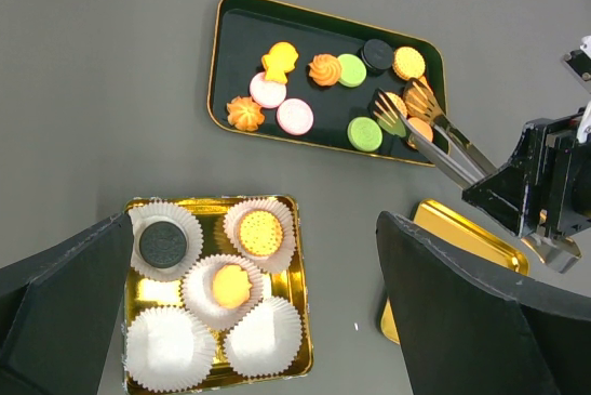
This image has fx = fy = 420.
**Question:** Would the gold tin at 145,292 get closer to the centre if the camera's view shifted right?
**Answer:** no

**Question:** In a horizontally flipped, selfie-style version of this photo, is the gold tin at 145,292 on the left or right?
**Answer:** right

